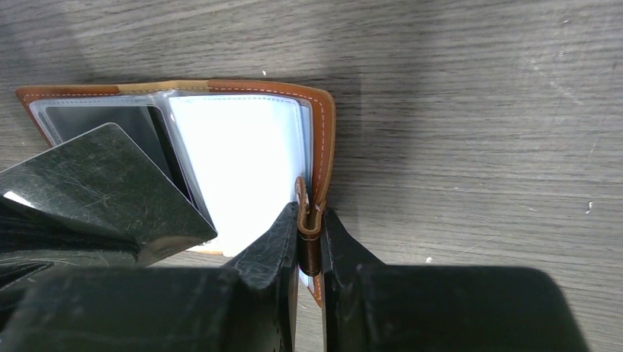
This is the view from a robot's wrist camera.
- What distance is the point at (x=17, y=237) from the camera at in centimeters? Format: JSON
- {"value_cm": 13.2}
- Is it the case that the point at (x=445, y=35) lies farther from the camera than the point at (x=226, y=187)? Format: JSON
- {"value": false}
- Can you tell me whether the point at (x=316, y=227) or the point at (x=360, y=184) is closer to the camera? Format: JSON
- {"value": "point at (x=316, y=227)"}
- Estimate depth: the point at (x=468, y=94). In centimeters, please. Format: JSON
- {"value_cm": 10.5}
